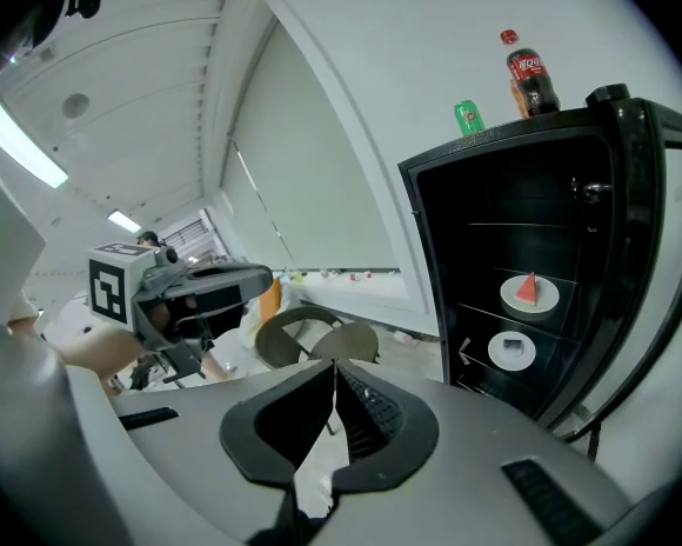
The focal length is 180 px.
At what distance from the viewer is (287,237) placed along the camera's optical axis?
2057 mm

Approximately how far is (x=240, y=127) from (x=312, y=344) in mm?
2457

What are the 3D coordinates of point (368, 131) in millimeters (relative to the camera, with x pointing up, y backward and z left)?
(610, -646, -122)

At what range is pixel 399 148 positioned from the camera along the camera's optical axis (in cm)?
61.1

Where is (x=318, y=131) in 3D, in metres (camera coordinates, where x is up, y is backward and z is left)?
(0.923, -0.975, 0.143)

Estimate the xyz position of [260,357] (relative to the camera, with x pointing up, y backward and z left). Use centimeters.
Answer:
(-32.7, -61.5, 31.1)

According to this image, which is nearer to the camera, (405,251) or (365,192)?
(405,251)

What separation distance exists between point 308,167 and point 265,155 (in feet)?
2.24

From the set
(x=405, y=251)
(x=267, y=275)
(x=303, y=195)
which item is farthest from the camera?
(x=303, y=195)

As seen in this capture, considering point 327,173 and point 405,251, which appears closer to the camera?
point 405,251

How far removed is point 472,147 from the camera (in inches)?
7.81

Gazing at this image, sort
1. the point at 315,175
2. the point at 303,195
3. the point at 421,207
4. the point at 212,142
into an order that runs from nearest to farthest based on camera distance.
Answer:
the point at 421,207, the point at 315,175, the point at 303,195, the point at 212,142

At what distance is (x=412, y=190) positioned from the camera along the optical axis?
339 mm

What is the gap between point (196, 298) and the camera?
0.442ft

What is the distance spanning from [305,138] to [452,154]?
1.21 m

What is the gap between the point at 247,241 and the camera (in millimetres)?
3367

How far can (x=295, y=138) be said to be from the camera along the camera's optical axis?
112.4 cm

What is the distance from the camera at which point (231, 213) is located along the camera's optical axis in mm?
3282

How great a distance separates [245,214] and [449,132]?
3.03 m

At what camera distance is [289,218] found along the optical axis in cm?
178.6

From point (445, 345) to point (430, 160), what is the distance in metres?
0.51

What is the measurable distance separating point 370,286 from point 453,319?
88.5 centimetres

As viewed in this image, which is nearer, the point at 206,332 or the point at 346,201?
the point at 206,332
